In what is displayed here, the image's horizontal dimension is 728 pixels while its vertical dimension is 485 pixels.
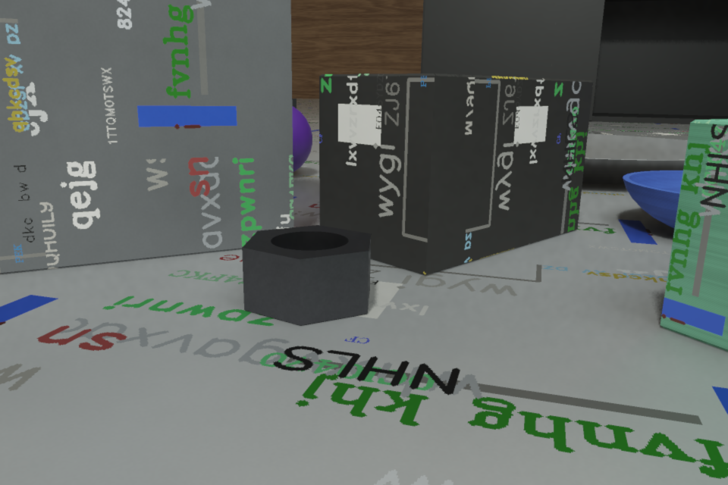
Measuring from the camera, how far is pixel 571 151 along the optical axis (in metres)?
0.283

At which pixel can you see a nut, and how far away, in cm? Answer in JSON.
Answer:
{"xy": [307, 274], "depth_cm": 17.3}

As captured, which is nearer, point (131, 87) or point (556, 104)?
point (131, 87)

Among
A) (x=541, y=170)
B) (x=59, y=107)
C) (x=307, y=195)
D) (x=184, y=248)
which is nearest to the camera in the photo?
(x=59, y=107)

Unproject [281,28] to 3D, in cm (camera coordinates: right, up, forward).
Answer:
(-3.3, 8.7, 24.3)

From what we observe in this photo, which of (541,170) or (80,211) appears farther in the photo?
(541,170)

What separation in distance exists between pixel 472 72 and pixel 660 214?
1.247 meters

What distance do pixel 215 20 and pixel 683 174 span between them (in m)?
0.173

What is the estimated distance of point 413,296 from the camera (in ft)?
0.664

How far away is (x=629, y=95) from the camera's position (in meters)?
1.621

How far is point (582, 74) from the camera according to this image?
1395 mm

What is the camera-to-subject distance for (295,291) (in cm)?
17.4

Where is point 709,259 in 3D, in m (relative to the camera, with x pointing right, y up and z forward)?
(0.094, -0.005, 0.164)

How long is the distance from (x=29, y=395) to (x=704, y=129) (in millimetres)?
180

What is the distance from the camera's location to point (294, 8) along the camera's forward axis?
3552mm

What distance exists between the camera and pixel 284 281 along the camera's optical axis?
17.5 cm

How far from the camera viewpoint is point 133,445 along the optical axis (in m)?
0.116

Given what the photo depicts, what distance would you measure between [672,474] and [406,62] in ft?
11.503
